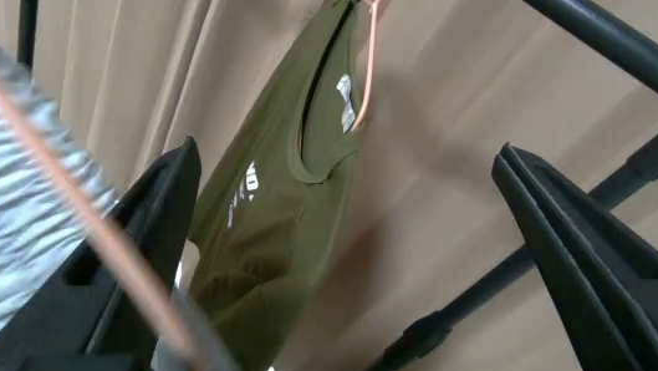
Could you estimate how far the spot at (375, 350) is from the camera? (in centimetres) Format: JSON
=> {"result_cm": 81.9}
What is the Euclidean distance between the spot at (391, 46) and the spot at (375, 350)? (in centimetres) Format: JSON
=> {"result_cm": 59.2}
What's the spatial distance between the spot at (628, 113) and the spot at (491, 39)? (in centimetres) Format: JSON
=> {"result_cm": 15.9}
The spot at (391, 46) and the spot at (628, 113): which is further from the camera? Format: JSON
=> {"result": "spot at (391, 46)"}
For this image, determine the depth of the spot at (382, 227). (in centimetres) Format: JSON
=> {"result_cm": 65.6}
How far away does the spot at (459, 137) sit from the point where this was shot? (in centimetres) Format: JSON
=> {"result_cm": 52.5}
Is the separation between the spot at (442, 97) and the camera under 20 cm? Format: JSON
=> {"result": false}
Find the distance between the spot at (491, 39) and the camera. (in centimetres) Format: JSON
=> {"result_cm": 45.2}
